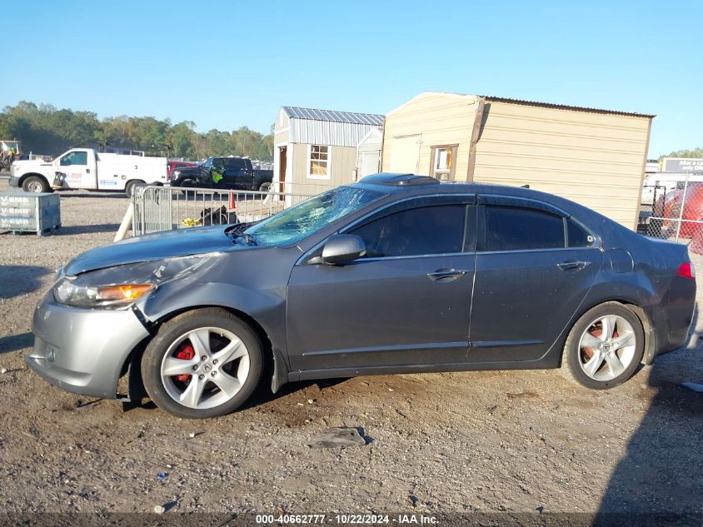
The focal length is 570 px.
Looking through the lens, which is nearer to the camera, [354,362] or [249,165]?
[354,362]

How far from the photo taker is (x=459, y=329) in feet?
13.3

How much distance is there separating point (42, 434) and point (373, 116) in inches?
940

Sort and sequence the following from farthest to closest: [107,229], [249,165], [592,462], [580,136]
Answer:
[249,165] → [107,229] → [580,136] → [592,462]

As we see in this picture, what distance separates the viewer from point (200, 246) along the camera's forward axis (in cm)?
399

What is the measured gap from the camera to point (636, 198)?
464 inches

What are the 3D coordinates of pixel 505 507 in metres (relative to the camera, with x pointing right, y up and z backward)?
(0.79, -1.26, -2.92)

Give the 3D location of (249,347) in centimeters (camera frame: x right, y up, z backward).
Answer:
(-66, -55, -368)

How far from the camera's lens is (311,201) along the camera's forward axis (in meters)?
4.90

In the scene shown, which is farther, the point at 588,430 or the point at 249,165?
the point at 249,165

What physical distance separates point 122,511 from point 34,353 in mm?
1589

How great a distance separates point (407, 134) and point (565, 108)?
344cm

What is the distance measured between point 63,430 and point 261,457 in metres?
1.28

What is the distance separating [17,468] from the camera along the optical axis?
3.06 meters

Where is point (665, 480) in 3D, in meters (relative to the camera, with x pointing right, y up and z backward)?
(1.79, -1.24, -3.25)

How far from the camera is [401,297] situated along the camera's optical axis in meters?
3.89

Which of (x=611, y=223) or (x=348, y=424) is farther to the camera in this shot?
(x=611, y=223)

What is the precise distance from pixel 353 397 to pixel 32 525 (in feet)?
7.21

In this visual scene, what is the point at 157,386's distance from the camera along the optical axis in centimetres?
356

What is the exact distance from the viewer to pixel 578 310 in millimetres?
4341

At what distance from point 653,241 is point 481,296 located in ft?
5.88

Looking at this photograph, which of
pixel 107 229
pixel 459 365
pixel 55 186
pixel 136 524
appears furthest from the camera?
pixel 55 186

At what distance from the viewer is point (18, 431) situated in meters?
3.46
